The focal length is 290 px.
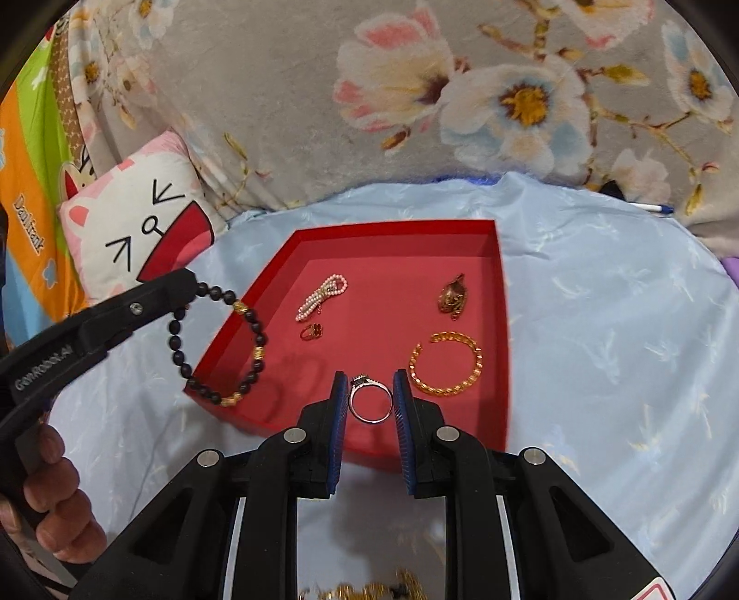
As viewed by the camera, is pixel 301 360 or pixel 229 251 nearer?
pixel 301 360

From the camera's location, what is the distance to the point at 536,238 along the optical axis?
0.276 m

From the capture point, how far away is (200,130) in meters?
0.397

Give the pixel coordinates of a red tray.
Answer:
(498, 296)

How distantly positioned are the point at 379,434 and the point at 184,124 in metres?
0.641

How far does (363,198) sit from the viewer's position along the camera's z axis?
17.00 inches

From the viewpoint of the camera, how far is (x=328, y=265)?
0.353m

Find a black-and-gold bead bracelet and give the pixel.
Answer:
(222, 342)

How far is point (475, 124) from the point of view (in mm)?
310

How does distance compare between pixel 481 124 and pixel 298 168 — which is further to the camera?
pixel 298 168

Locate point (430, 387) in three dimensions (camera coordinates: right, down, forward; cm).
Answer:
(4.4, 5.8, 20.7)

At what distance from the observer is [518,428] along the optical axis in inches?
6.64

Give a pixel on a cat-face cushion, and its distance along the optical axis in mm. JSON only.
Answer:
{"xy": [139, 231], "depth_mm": 384}

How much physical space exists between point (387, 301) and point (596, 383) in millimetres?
211

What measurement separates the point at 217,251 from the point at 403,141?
1.156 feet

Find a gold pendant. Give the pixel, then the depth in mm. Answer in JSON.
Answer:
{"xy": [454, 296], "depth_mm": 252}

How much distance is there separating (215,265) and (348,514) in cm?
41.8

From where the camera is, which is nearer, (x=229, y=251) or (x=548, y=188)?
(x=548, y=188)

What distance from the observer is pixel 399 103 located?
0.314m

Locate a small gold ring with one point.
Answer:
(312, 331)

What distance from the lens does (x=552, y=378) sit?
185mm

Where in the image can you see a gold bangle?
[446,370]

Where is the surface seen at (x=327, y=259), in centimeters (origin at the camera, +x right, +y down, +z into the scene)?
(-5.7, -6.6, 36.3)
